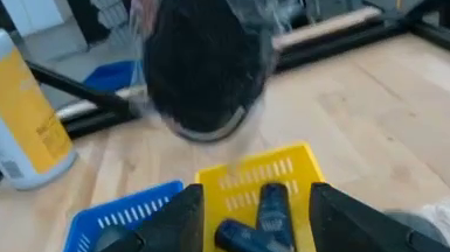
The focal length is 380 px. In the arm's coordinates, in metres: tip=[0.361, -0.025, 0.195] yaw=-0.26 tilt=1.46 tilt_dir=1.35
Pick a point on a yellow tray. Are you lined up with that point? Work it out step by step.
Yellow tray: at (285, 166)
Spot straight below the gripper: below the image
Gap right in the image ≈ 0.012 m
Gap up in the image ≈ 0.225 m
Image right, in the arm's axes = (cos(yaw), sin(yaw)) = (cos(-0.26), sin(-0.26)) = (0.966, -0.257)
Image up, in the arm's axes = (-sin(yaw), cos(yaw)) = (0.257, 0.966)
Move = gap right × image right + gap up × image up = 0.012 × (0.966, -0.257) + 0.225 × (0.257, 0.966) = (0.069, 0.214) m
New position = tip + move = (0.361, -0.025) + (0.069, 0.214) = (0.430, 0.189) m
Length of the move = √(0.069² + 0.214²) = 0.225 m
Lined up (within 0.02 m)? 0.225 ≥ 0.02, so no
